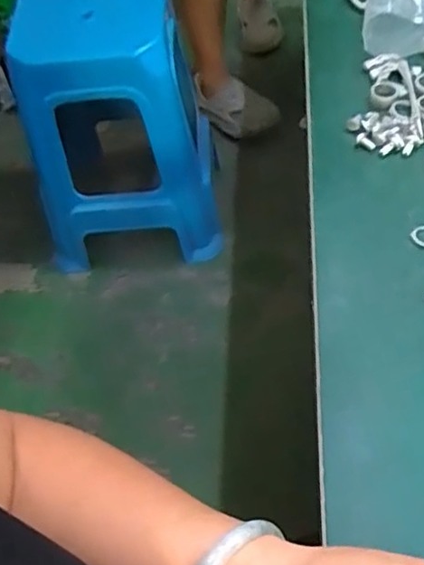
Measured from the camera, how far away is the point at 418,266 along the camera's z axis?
1.406 ft

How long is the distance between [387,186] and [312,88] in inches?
5.59

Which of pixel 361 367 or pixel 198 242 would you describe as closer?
pixel 361 367

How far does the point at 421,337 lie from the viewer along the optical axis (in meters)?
0.386

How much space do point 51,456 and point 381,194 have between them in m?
0.320

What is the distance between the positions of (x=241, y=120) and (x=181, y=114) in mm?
446

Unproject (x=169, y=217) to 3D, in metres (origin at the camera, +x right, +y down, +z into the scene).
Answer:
(-0.088, -0.130, 1.326)

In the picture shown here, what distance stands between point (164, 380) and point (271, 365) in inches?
9.16

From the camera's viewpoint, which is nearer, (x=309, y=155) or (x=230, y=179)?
(x=309, y=155)

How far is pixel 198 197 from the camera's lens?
1.341 meters

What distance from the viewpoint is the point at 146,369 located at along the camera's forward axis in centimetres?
124.9

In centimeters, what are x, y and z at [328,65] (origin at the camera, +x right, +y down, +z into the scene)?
(11.4, -20.1, 59.9)

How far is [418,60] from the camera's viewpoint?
0.581 metres

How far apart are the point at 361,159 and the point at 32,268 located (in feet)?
3.587

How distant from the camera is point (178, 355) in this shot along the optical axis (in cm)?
124.3

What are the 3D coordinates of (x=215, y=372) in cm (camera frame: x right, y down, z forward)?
(0.9, 19.2, 119.6)

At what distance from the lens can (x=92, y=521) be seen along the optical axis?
0.280 m

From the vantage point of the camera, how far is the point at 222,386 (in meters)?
1.183

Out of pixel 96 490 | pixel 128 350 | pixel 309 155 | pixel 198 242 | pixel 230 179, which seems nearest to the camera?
pixel 96 490

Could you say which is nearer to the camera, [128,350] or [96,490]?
[96,490]

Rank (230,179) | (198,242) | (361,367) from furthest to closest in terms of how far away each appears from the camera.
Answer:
(230,179)
(198,242)
(361,367)

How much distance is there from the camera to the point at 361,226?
1.493 feet

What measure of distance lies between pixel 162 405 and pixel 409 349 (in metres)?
0.885
